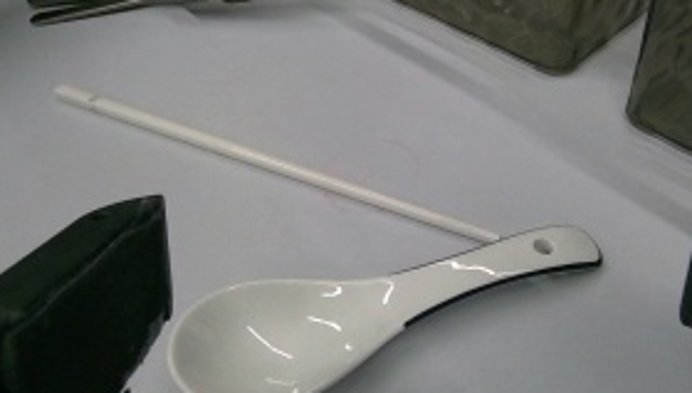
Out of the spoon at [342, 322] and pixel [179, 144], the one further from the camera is pixel [179, 144].
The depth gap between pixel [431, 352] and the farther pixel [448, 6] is 9.5cm.
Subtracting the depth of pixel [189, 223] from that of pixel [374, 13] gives 7.1cm.
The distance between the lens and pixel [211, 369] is 16.0cm.
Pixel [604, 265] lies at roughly 16.8cm from the camera.
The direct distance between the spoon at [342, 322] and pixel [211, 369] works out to 4.0cm.
